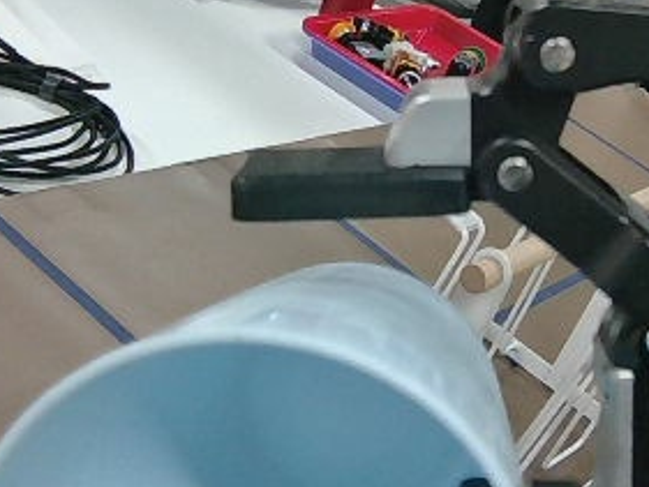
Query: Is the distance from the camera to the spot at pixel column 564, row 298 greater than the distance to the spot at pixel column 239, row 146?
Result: No.
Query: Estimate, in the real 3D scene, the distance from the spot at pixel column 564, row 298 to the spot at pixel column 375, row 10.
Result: 25.9 in.
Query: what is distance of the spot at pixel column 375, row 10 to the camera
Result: 54.2 in.
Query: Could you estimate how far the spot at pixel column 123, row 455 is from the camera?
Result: 7.2 in.
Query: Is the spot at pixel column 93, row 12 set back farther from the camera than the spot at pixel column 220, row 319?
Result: Yes.
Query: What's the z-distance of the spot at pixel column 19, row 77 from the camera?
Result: 37.7 in.
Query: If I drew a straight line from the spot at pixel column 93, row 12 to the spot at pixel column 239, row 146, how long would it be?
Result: 10.0 in.
